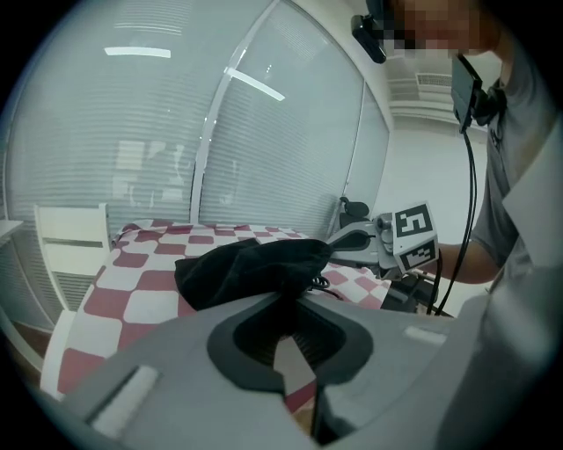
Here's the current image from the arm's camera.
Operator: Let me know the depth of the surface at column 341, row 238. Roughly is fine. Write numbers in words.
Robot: twenty-four centimetres
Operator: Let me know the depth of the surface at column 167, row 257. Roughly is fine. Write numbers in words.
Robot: twenty-seven centimetres
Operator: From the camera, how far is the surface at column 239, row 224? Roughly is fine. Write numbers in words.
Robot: sixty-four centimetres
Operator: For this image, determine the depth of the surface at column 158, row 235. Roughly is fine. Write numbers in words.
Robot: thirty-four centimetres
